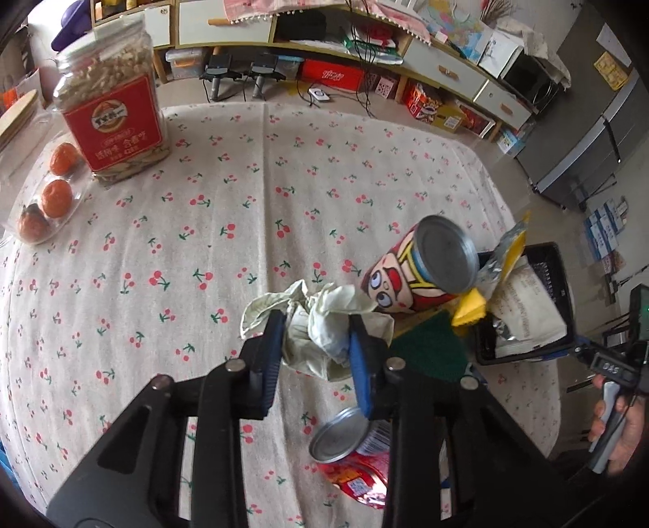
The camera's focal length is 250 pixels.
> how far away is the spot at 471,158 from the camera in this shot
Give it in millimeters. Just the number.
360
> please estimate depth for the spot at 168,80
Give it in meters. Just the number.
0.752
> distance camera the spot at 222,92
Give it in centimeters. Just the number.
77.7
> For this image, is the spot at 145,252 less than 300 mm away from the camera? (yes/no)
yes
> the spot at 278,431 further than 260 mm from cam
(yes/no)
no
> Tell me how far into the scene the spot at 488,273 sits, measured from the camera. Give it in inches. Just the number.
6.0
